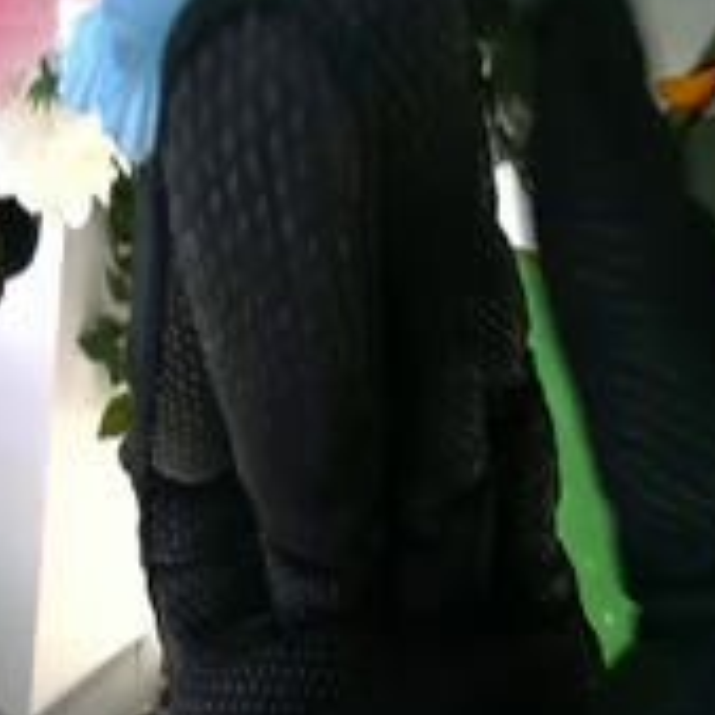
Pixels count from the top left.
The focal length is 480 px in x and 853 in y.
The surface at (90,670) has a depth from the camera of three hundred thirty-one centimetres.
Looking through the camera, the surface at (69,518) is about three hundred nine centimetres away.
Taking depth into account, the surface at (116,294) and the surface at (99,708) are one hundred sixty-two centimetres apart.
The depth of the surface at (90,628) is three hundred twenty-nine centimetres.
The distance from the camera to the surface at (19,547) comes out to two hundred ninety-seven centimetres.
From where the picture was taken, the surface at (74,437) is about three hundred eight centimetres away.
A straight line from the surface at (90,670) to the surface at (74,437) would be ninety-four centimetres long.
